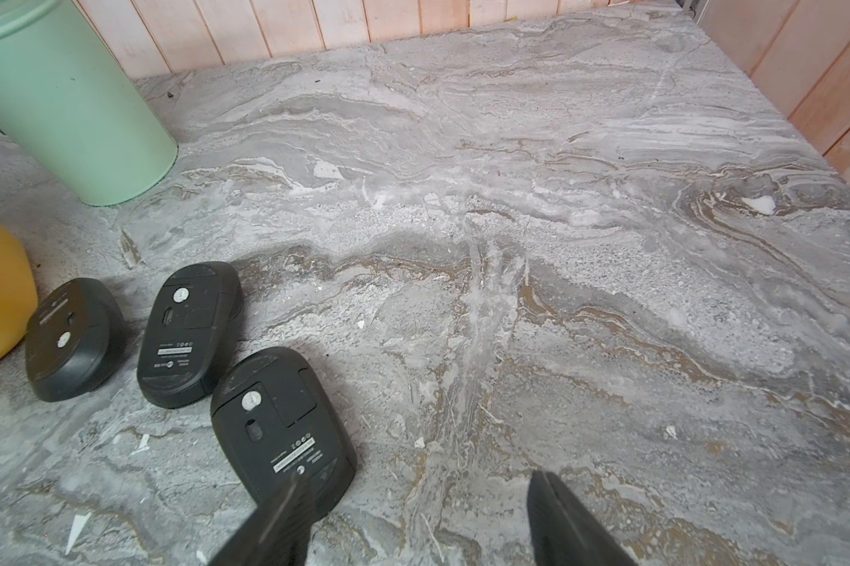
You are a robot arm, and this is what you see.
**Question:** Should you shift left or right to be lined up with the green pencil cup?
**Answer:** That's left.

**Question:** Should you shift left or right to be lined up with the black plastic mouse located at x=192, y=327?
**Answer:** That's left.

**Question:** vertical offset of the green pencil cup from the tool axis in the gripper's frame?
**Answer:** About 11.2 cm up.

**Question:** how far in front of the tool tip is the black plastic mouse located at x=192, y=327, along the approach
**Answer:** About 14.1 cm along the axis.

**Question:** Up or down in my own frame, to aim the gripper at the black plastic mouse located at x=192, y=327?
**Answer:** Shift down.

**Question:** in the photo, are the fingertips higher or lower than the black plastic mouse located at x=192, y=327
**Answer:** The fingertips are lower in the photo.

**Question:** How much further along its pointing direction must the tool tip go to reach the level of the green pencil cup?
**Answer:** The green pencil cup: 23.7 cm.

